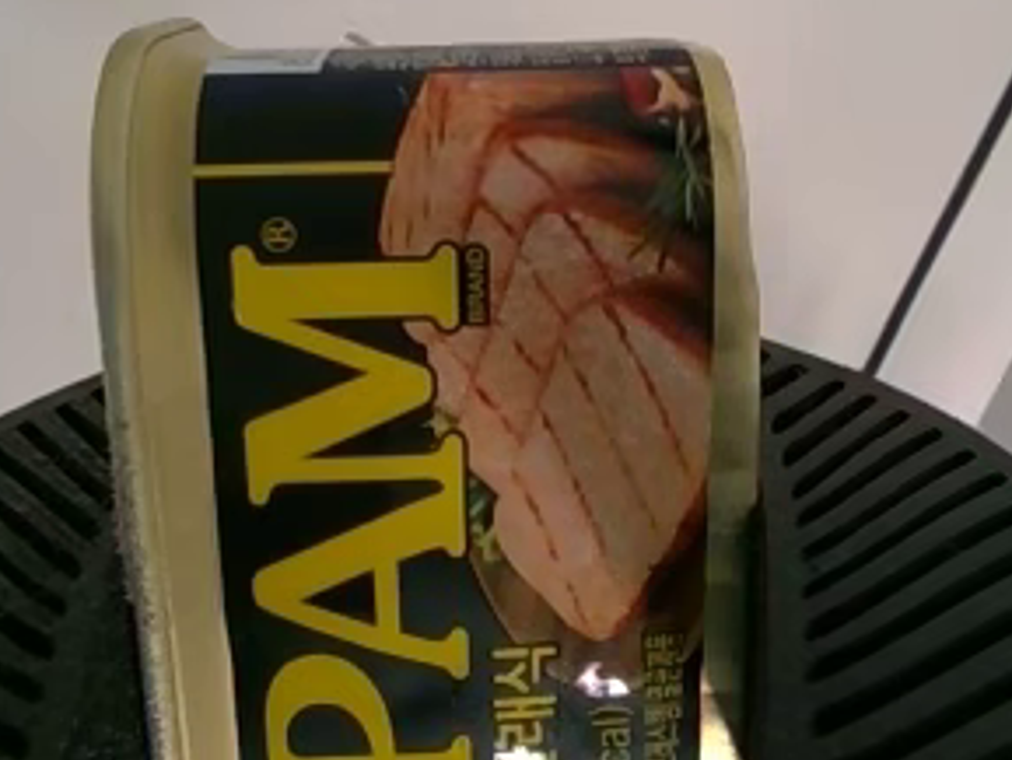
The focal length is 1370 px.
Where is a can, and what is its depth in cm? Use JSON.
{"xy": [428, 295], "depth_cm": 10.1}
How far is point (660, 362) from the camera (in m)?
0.104
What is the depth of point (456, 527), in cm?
10.4
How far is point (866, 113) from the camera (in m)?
0.504
